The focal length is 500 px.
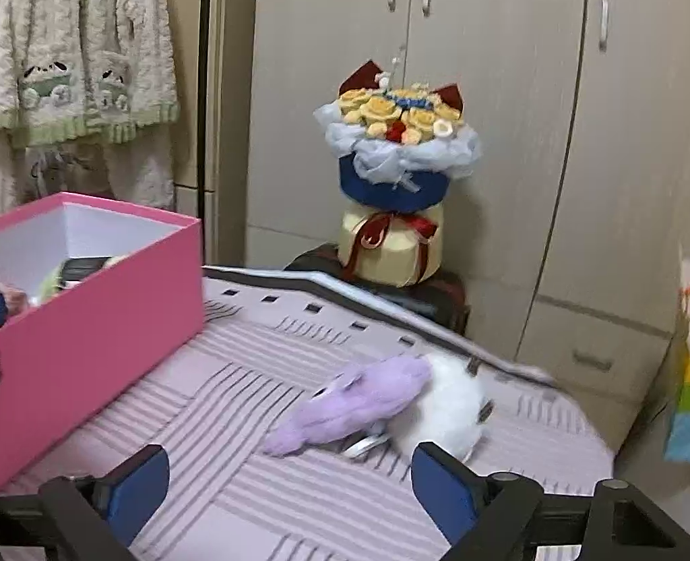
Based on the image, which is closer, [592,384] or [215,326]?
[215,326]

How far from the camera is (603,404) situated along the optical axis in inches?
41.98

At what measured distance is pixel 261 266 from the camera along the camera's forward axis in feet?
4.111

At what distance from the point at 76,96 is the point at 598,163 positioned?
1.129 meters

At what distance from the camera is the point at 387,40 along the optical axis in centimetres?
95.9

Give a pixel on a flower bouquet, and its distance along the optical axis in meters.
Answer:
[399, 143], 0.771 meters

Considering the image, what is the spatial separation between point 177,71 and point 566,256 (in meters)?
1.086

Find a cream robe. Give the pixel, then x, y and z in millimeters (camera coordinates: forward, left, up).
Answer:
(69,55), at (940, 603, 536)

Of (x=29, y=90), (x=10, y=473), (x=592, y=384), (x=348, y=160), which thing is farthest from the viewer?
(x=592, y=384)

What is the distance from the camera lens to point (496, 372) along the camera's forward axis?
0.497m

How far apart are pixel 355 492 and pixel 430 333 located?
267 millimetres

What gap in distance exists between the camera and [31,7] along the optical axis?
2.719 ft

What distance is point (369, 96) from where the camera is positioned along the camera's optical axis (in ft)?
2.679

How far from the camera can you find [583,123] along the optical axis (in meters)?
0.883

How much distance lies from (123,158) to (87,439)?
1134mm

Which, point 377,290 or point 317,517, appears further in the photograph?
point 377,290

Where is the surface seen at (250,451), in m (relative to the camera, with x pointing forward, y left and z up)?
(0.338, 0.066, -0.121)

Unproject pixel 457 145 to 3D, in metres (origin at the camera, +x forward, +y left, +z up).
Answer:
(0.778, -0.183, 0.218)

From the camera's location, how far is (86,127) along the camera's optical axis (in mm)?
1033
